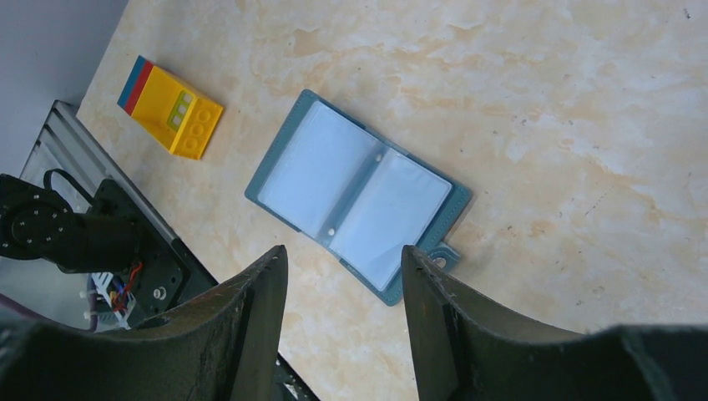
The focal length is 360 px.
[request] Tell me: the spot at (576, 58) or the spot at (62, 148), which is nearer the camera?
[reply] spot at (576, 58)
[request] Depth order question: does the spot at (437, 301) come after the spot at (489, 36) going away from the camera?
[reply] no
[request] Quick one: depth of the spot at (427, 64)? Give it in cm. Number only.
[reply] 28
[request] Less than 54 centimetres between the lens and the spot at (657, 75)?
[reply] yes
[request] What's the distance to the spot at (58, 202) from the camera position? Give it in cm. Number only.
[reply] 33
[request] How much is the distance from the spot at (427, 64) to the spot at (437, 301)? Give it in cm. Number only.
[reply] 24
